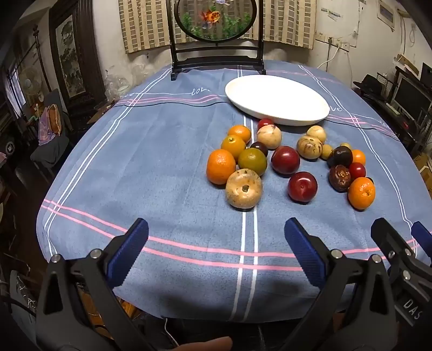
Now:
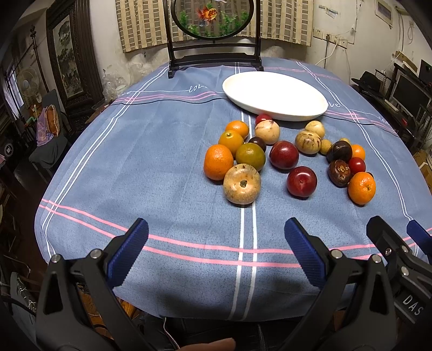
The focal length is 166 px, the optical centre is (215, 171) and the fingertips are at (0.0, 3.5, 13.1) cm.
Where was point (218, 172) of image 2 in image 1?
[220, 176]
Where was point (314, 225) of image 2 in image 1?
[313, 229]
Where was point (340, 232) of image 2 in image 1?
[339, 236]
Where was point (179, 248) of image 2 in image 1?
[182, 251]
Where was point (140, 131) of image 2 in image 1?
[143, 134]
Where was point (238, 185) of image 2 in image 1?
[240, 189]
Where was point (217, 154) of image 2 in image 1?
[219, 159]
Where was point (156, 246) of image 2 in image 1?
[159, 248]
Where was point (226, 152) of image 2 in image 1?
[228, 156]
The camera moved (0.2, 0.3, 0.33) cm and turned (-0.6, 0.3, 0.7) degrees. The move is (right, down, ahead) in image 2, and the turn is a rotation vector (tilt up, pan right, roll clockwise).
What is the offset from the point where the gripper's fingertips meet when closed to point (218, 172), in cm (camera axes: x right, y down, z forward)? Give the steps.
Same point in image 1: (220, 176)
Lens distortion: small
Without the rotation = (220, 176) rotated by (0.6, -0.3, -0.7) degrees = (219, 174)
Parallax in y = 174 - 172 = 2 px, too small to triangulate
Estimated depth ≈ 19.5 cm
Right of the camera ≈ 0.2 cm
Down from the camera ≈ 0.1 cm
Offset = (right, down, depth) - fingertips = (0.2, 0.1, 19.5) - (0.0, 3.5, 13.1) = (0.2, -3.4, 6.4) cm
Is that point where the fingertips would close? no
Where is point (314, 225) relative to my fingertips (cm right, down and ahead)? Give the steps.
Same point in image 1: (313, 229)
Lens distortion: too large to triangulate
Estimated depth ≈ 15.5 cm
Right of the camera ≈ 11.0 cm
Down from the camera ≈ 6.0 cm
Offset = (right, down, depth) - fingertips = (11.0, 6.0, 15.5) - (0.0, 3.5, 13.1) = (11.0, 2.5, 2.4) cm
Is that point where the fingertips would close? no
